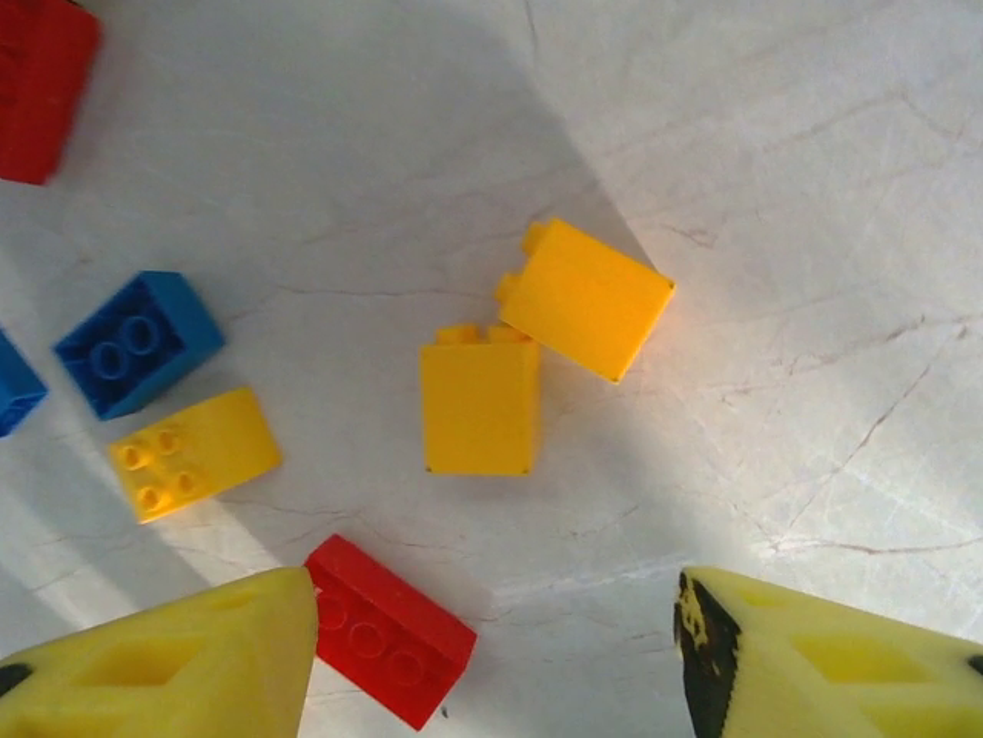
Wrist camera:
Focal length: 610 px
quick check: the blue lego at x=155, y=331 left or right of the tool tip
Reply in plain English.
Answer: For alignment with the blue lego at x=155, y=331, the direction of travel is left.
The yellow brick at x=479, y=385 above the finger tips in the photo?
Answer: Yes.
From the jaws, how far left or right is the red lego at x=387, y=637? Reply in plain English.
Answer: The side-to-side move that centers the gripper on the red lego at x=387, y=637 is 34 mm to the left.
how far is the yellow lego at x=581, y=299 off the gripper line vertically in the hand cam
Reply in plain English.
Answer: In the gripper frame, the vertical correction needed to align with the yellow lego at x=581, y=299 is 18 mm up.
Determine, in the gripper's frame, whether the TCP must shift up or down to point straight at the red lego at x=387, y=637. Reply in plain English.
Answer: In the tool frame, the vertical direction toward the red lego at x=387, y=637 is down.
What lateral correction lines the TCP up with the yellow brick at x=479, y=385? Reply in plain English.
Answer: The lateral offset of the yellow brick at x=479, y=385 from the gripper fingertips is 3 mm to the left.
